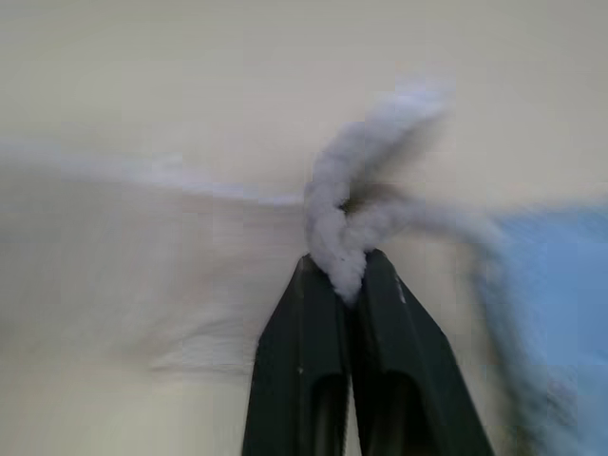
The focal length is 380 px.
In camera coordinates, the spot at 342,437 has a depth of 2.5 inches.
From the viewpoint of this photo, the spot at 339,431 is 2.5 inches away.
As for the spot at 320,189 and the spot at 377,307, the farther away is the spot at 320,189.
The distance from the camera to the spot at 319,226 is 3.2 inches.
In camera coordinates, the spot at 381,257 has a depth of 3.0 inches.
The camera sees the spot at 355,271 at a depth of 2.8 inches.
